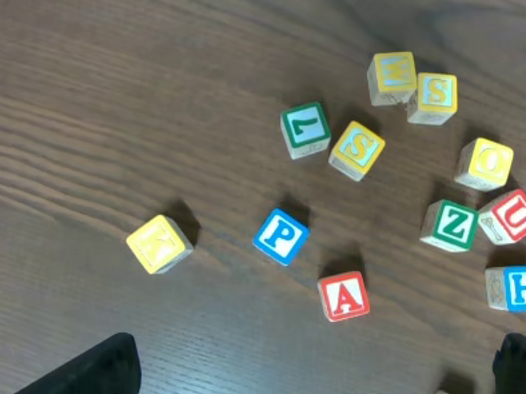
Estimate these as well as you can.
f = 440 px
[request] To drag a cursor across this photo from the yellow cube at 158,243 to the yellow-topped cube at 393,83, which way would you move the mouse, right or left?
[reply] right
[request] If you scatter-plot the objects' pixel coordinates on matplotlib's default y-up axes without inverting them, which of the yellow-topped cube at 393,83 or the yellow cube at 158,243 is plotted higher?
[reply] the yellow cube
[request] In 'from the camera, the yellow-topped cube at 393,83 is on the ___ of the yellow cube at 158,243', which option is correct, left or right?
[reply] right
